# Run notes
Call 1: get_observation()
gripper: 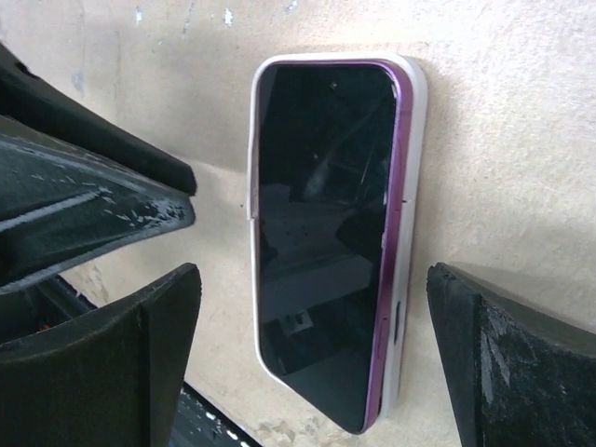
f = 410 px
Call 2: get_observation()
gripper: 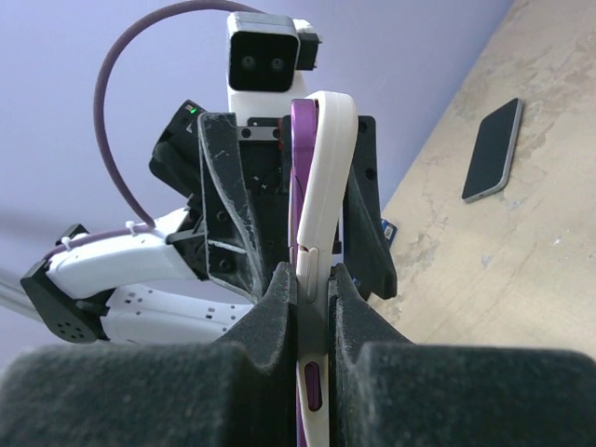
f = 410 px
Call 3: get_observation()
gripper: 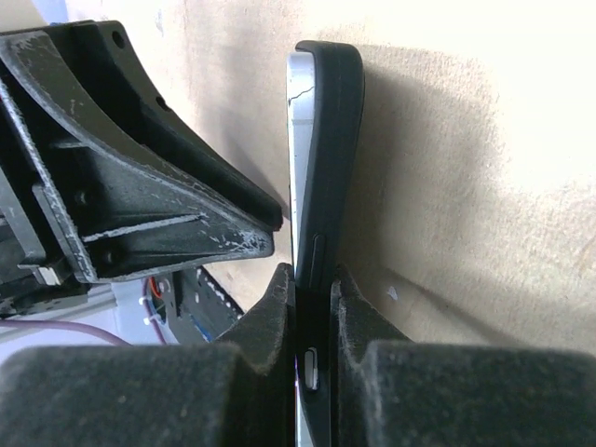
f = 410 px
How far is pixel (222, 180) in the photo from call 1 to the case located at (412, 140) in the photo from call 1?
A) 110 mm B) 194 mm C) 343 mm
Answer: A
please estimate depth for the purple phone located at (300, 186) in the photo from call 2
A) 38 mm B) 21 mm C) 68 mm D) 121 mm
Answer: D
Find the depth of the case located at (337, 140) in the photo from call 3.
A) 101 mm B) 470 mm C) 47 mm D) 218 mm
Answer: A
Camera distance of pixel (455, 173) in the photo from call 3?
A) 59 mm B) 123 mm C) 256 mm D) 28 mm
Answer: B
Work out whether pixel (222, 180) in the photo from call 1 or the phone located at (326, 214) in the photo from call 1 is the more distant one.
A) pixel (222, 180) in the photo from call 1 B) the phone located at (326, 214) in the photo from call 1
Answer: A
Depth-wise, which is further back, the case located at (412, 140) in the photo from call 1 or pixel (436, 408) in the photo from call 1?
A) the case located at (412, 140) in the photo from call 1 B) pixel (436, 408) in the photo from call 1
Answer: B
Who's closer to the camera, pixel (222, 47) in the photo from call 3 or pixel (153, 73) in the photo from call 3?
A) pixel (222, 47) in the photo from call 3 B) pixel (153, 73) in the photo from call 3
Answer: A
